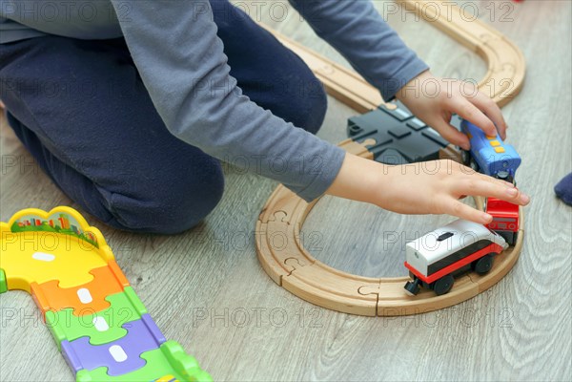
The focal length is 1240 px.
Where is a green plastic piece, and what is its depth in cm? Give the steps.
Position in the image: (86, 325)
Edges: (51, 332), (144, 307)
Span in the image = √((144 − 51)² + (332 − 307)²) = 96 px
Actual span ≈ 7.9 cm
Depth = focal length × actual span ÷ span in the image = 1240 × 7.9 ÷ 96 = 102.0 cm
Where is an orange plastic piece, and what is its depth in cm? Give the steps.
Position in the image: (81, 292)
Edges: (35, 302), (128, 281)
Span in the image = √((128 − 35)² + (302 − 281)²) = 95 px
Actual span ≈ 8.1 cm
Depth = focal length × actual span ÷ span in the image = 1240 × 8.1 ÷ 95 = 105.7 cm
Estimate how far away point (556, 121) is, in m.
1.247
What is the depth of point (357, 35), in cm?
115.1
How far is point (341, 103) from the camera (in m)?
1.302
